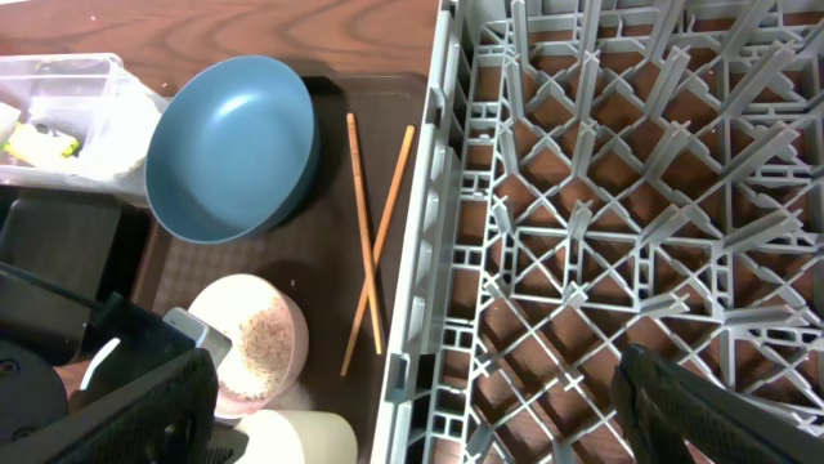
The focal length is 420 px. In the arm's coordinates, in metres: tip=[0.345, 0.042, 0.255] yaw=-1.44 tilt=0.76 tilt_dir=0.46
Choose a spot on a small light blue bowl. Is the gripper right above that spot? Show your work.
Small light blue bowl: pixel (233, 147)
Where the gripper would land: (504, 361)
Error right in the picture: about -0.285 m
Error up in the picture: about 0.225 m
Picture right, in the arm's axes = (cos(yaw), sin(yaw)) = (cos(-1.44), sin(-1.44)) = (0.130, -0.991)
Picture up, in the arm's axes = (-sin(yaw), cos(yaw)) = (0.991, 0.130)
Move = error right * picture right + error up * picture up = -0.285 * (0.130, -0.991) + 0.225 * (0.991, 0.130) = (0.186, 0.312) m
New position = tip + move = (0.345, 0.042) + (0.186, 0.312) = (0.531, 0.354) m
Length of the move = sqrt(0.186^2 + 0.312^2) = 0.363 m
Lined up (within 0.02 m)? 0.363 >= 0.02, so no
